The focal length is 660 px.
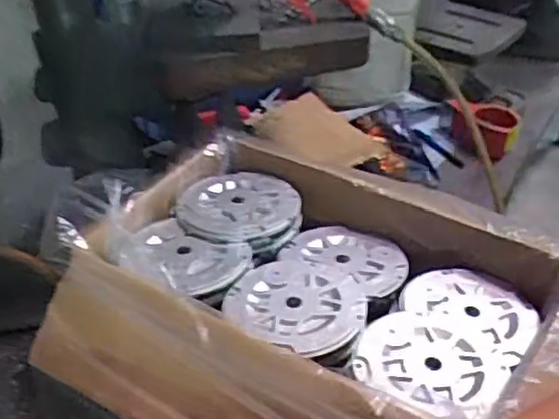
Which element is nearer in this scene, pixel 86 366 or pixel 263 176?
pixel 86 366

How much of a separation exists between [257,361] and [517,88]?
1379 mm

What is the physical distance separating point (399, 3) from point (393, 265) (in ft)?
1.935

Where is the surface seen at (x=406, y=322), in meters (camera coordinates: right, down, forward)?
(0.120, 0.107, 0.607)

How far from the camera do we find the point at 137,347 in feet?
1.974

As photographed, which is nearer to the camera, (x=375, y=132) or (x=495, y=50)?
(x=375, y=132)

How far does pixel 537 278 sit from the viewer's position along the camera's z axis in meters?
0.650

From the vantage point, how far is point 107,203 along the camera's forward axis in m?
0.697

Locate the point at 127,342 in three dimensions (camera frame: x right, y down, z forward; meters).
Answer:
(-0.141, 0.125, 0.607)

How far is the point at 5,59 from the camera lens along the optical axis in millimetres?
1201

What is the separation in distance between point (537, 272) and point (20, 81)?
978 millimetres

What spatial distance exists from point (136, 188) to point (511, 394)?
45.3 cm

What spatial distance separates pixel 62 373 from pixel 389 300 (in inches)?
13.19

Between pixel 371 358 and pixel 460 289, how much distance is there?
146 millimetres

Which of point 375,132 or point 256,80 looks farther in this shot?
point 375,132

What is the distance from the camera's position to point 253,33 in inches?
31.64

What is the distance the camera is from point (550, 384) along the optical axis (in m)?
0.505

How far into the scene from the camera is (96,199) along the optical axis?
27.26 inches

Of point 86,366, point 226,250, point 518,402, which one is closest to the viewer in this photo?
point 518,402

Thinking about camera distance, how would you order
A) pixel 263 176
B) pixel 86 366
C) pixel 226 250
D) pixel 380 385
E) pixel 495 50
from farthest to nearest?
pixel 495 50 > pixel 263 176 > pixel 226 250 > pixel 86 366 > pixel 380 385

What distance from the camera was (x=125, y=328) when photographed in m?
0.612

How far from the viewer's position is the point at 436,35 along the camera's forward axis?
144.5cm

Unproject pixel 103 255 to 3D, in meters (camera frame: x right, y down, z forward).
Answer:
(-0.174, 0.047, 0.662)
